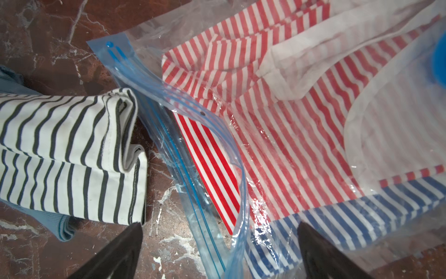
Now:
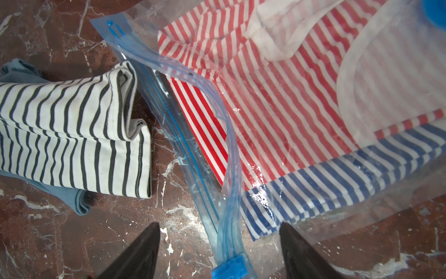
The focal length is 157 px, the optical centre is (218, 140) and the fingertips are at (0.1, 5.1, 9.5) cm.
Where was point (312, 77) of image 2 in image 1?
[321, 119]
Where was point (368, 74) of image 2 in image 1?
[375, 123]
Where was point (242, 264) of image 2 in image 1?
out of view
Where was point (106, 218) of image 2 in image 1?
[93, 244]
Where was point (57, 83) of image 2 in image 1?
[43, 100]
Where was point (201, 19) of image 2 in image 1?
[209, 47]
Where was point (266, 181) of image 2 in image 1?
[270, 220]
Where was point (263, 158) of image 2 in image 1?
[268, 197]
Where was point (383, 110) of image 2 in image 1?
[388, 160]
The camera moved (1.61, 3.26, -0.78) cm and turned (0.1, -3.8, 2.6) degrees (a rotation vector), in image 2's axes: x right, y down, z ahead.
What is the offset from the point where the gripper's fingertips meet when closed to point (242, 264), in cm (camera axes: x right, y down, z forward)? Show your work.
In image 1: out of view, so can't triangulate
Depth by eye ≈ 13.8 cm
Right of the camera ≈ 2.1 cm
Down from the camera ≈ 10.3 cm
From the fingertips = (right, down, depth) - fingertips = (2.1, 10.3, 13.8) - (0.1, 5.1, 9.5) = (2.0, 5.2, 4.3) cm
Would closing now pinch that exact spot? no
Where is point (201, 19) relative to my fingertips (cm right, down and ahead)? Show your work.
In image 1: (209, 47)
Lens distortion: small, but non-square pixels can throw off triangulation
Depth by eye ≈ 16.6 cm
Right of the camera ≈ -1.8 cm
Down from the camera ≈ -11.9 cm
From the fingertips = (right, down, depth) - fingertips = (-1.8, -11.9, 16.6) - (0.1, 5.1, 9.5) = (-1.9, -17.0, 7.1) cm
Would closing now pinch that exact spot? no
